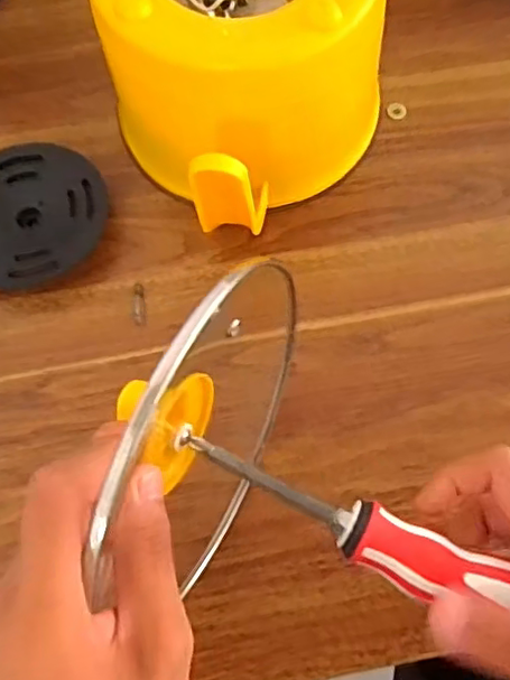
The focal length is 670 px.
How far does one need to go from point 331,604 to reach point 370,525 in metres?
0.09

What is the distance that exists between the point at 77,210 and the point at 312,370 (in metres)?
0.17

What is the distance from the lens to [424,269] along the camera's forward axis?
0.39 m

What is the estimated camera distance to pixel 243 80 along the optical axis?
320 mm

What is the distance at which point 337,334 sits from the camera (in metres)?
0.38

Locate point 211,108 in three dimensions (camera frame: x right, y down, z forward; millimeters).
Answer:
(-22, -119, 334)

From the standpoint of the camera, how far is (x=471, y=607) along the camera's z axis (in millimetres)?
234

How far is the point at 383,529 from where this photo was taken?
26.4 centimetres

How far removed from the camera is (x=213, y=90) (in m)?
0.33

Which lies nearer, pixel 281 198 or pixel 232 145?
pixel 232 145

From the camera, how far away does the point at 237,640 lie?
0.33 metres

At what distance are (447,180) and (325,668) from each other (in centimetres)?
28.4

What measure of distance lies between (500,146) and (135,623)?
0.35 meters

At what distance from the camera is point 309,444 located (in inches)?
14.20

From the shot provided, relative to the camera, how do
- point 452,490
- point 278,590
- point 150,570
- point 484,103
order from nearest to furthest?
point 150,570 < point 452,490 < point 278,590 < point 484,103

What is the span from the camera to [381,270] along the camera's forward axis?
0.39 meters

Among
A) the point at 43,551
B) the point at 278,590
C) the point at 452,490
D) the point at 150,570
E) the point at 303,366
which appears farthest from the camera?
the point at 303,366

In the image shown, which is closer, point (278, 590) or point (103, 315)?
point (278, 590)

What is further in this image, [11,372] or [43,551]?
[11,372]

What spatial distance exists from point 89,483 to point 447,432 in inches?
8.42

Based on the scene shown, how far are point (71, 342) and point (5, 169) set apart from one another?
120mm

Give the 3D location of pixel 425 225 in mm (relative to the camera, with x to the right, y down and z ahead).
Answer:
(105, -70, 401)

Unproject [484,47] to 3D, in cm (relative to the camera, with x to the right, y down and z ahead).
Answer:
(16.1, -20.5, 44.7)
